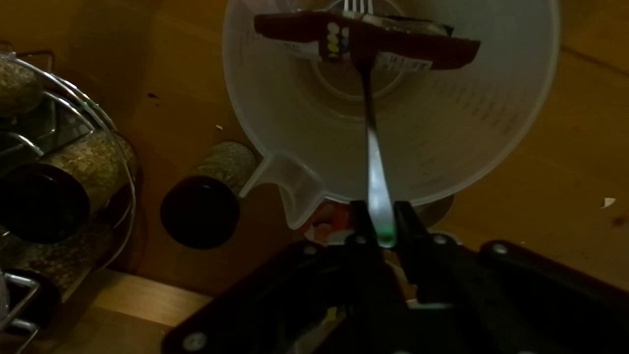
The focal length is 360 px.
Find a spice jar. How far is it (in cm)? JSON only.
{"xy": [199, 212], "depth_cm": 21.6}
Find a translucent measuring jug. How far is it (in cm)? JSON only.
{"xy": [457, 114], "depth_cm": 20.4}
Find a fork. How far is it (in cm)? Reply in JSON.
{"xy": [379, 199], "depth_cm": 16.6}
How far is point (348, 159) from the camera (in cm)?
21.5
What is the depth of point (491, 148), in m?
0.171
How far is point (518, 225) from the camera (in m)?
0.318
